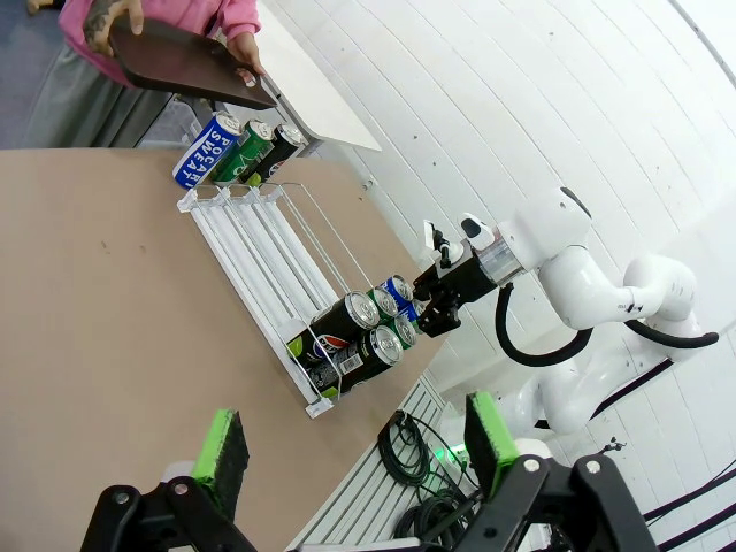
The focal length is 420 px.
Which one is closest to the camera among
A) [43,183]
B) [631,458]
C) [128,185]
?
[43,183]

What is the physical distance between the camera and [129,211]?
0.502 metres

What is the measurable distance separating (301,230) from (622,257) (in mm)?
1671

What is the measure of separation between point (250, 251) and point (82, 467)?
42.7cm

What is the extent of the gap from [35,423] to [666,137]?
234.0cm

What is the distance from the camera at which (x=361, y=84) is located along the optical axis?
7.037 feet

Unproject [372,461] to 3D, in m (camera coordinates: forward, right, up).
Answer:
(0.816, 0.009, -0.377)

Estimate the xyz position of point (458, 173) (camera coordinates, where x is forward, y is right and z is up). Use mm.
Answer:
(2043, 461, 549)

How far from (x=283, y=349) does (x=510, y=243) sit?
0.360 metres

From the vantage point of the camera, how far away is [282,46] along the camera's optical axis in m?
1.545

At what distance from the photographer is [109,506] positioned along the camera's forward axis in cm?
7.8

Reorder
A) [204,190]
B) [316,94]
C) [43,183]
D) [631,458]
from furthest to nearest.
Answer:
[631,458] → [316,94] → [204,190] → [43,183]

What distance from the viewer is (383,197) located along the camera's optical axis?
7.341 ft

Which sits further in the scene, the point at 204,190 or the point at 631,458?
the point at 631,458

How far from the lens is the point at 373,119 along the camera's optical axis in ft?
7.111

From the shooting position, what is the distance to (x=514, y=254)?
1.900 ft

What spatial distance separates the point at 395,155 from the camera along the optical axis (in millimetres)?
2166

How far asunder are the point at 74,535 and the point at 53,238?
0.323m

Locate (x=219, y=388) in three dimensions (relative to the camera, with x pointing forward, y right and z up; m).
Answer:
(0.475, -0.181, -0.130)

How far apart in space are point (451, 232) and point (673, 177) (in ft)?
3.946

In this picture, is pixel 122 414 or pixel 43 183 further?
pixel 43 183

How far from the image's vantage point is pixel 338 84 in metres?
2.196

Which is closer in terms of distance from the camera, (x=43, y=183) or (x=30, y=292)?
(x=30, y=292)
